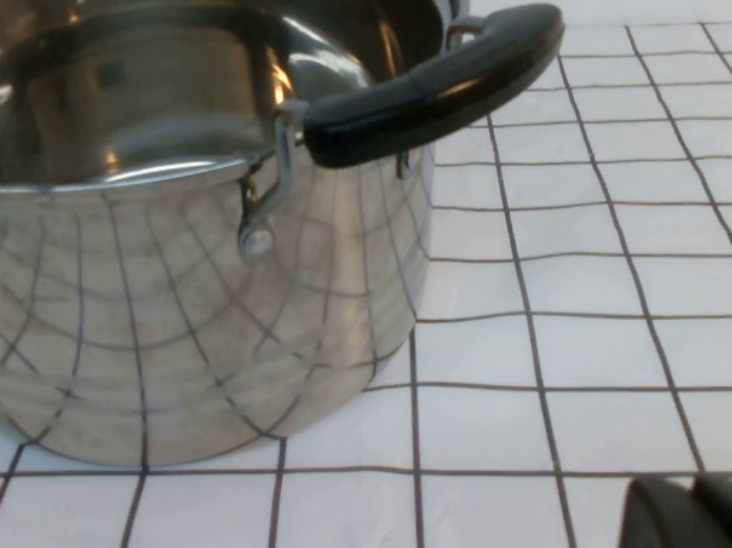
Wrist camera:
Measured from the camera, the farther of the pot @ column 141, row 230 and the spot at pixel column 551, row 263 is the spot at pixel column 551, row 263.
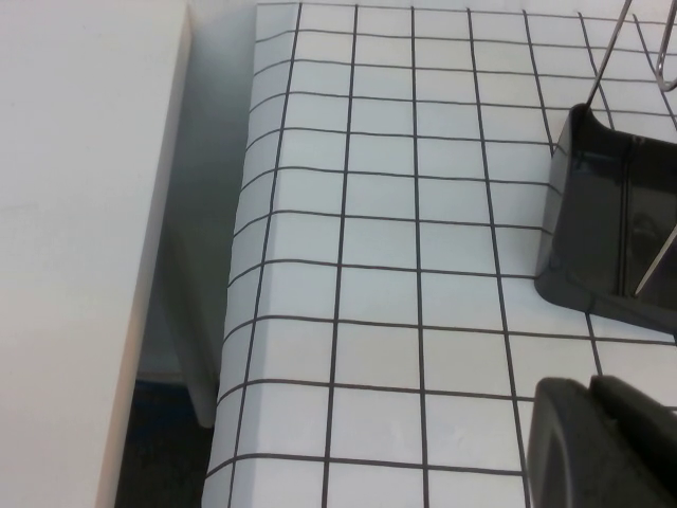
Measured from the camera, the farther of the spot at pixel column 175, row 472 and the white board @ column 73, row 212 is the spot at pixel column 175, row 472.
